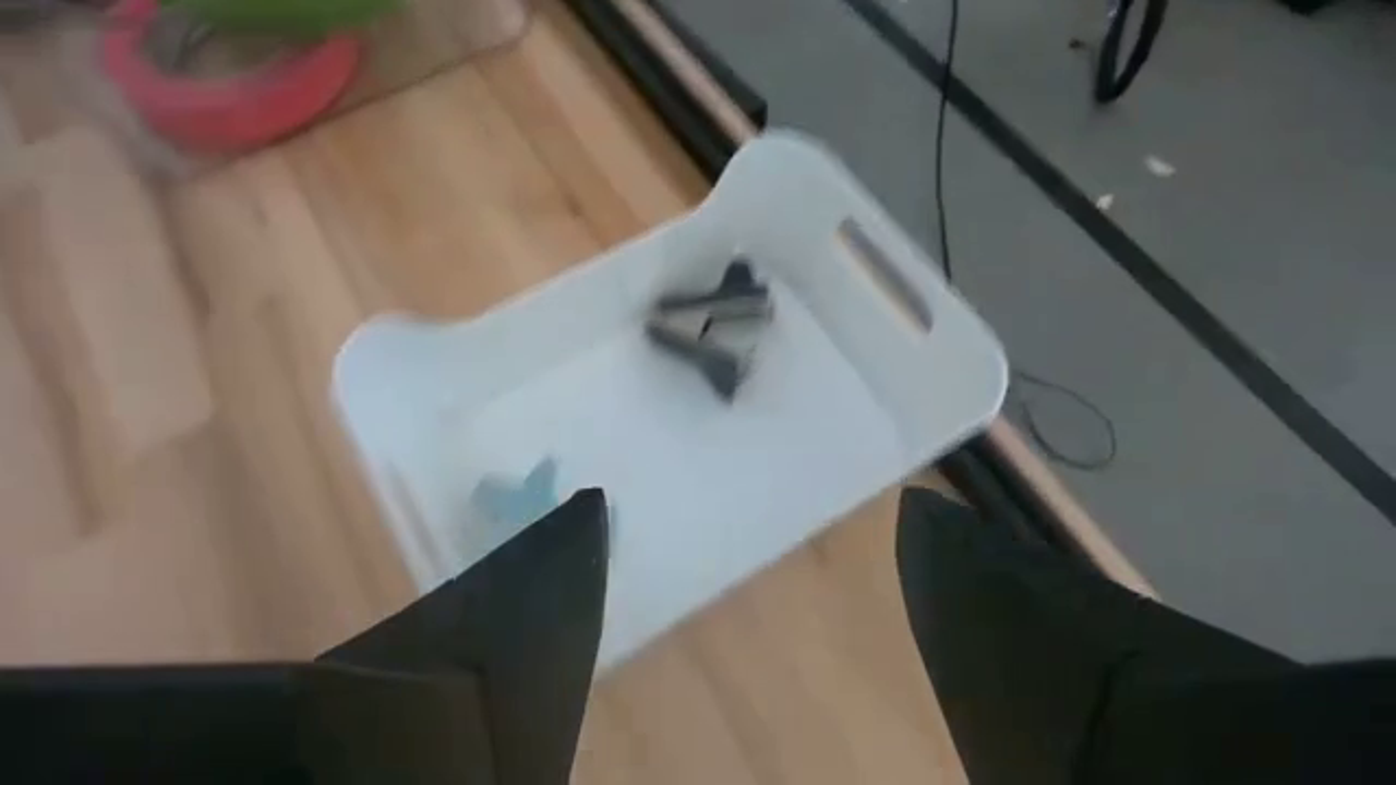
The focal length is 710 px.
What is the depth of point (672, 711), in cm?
26.2
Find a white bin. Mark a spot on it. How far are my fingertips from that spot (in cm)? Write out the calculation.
Where the fingertips would meet: pixel (760, 517), depth ≈ 10.9 cm
White bin: pixel (520, 389), depth ≈ 31.0 cm
Forward = object depth − fingertip depth = 31.0 − 10.9 = 20.1 cm
Right of the fingertips ≈ -8.6 cm
Down from the fingertips ≈ -2.2 cm
Distance = √(forward² + right² + down²) = √(20.1² + (-8.6)² + (-2.2)²) = 22.0 cm
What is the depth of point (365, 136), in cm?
37.8
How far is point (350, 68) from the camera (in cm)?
37.5
